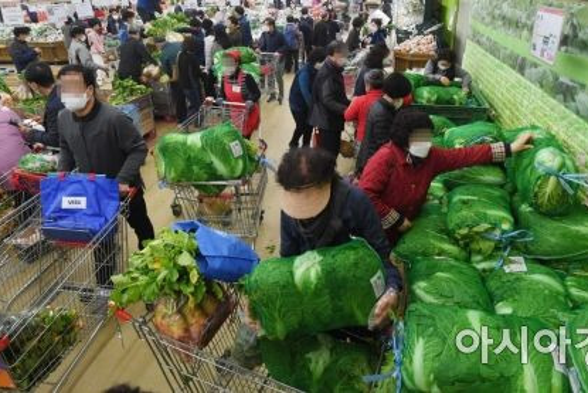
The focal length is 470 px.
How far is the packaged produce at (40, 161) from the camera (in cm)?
398.6
